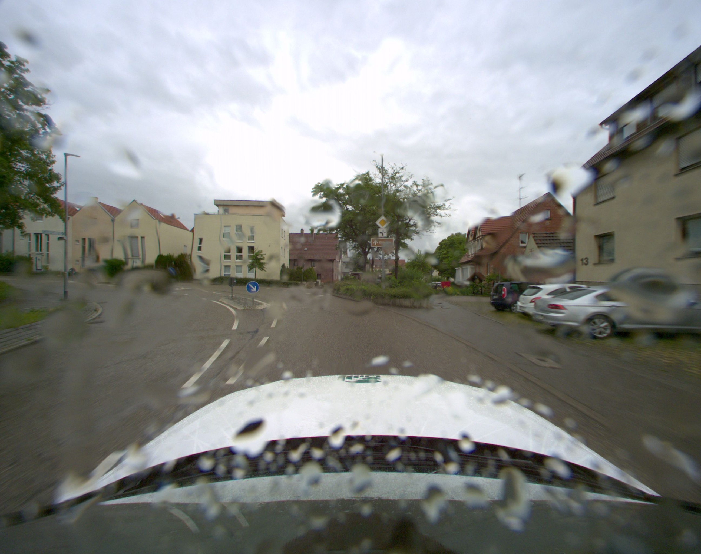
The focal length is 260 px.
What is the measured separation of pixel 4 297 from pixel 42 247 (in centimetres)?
3370

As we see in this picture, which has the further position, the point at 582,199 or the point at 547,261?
the point at 547,261

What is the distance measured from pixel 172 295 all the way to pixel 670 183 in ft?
86.4

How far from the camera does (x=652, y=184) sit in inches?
390

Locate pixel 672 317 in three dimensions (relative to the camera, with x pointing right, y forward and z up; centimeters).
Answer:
(832, 687, -108)

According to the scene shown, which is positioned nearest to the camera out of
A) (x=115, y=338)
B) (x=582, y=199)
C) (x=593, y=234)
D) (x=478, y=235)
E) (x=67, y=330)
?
(x=115, y=338)

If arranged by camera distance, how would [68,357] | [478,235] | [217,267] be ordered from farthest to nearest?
[217,267] → [478,235] → [68,357]

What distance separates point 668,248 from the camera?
9.32m

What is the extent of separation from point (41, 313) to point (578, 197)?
77.8 feet

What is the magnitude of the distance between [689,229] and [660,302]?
4.43 metres

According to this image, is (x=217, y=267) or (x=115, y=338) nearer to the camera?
(x=115, y=338)

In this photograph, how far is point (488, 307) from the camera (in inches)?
625

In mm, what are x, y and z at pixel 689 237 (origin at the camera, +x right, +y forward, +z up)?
(11399, 8959, 1279)

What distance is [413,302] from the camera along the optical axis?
13.7 meters

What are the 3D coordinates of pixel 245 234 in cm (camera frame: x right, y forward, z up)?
(-1564, 3749, 572)

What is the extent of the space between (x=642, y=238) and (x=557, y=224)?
17.4m

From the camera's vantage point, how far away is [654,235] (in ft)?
32.3

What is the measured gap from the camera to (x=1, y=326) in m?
6.59

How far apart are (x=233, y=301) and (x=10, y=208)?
14.0 meters

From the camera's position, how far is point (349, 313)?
34.7 ft

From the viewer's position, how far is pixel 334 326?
789cm

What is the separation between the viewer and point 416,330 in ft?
23.7

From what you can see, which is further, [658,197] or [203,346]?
[658,197]
